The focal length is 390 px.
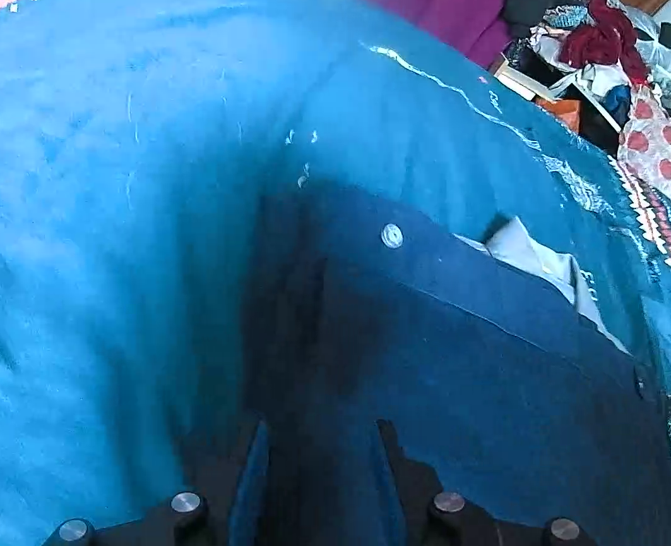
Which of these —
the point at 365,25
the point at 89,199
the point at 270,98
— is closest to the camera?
the point at 89,199

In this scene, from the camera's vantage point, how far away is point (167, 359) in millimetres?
139

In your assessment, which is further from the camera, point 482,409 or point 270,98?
point 270,98

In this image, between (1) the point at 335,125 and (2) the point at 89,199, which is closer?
(2) the point at 89,199

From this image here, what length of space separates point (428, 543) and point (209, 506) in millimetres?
47

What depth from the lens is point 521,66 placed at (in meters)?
1.313

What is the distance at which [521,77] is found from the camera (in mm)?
1250

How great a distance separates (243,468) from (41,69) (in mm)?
293

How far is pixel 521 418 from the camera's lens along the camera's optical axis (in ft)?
0.574

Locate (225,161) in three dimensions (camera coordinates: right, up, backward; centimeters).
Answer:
(-6.3, 6.7, -21.6)

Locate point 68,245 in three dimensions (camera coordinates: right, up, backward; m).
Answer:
(-0.114, 0.016, -0.139)

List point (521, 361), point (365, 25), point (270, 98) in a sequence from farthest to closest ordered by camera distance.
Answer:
point (365, 25) → point (270, 98) → point (521, 361)

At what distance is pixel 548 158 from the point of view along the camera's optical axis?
0.676m

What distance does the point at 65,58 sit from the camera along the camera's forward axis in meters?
0.204

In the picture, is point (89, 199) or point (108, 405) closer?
point (108, 405)

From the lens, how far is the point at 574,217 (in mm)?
505

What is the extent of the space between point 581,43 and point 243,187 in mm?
1592

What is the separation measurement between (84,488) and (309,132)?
0.262 metres

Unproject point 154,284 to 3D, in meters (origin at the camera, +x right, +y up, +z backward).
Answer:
(-0.076, -0.003, -0.152)

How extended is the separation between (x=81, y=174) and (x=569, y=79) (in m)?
1.642

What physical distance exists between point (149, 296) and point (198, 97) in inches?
6.41

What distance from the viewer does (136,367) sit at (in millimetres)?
130

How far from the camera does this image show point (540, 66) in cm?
129.1
